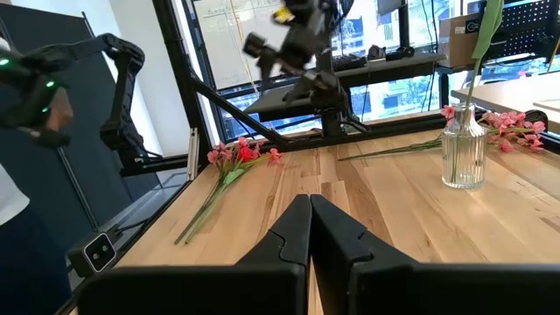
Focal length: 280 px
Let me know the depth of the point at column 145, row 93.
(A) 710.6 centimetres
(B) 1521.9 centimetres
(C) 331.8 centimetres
C
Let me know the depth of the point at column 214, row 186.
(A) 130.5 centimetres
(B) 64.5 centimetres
B
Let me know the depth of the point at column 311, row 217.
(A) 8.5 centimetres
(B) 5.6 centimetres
A
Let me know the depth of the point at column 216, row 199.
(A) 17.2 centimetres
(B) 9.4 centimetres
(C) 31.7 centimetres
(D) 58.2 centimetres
D
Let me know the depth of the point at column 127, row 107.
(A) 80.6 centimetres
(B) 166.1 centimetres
A
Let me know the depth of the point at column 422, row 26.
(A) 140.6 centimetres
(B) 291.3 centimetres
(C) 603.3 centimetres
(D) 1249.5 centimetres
B
